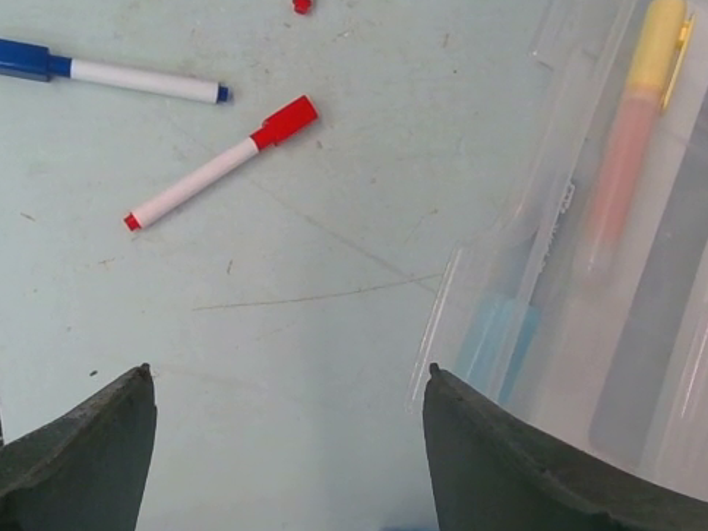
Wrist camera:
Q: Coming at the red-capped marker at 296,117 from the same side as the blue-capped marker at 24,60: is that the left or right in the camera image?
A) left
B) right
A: A
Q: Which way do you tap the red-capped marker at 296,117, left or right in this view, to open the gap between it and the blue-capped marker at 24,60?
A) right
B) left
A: A
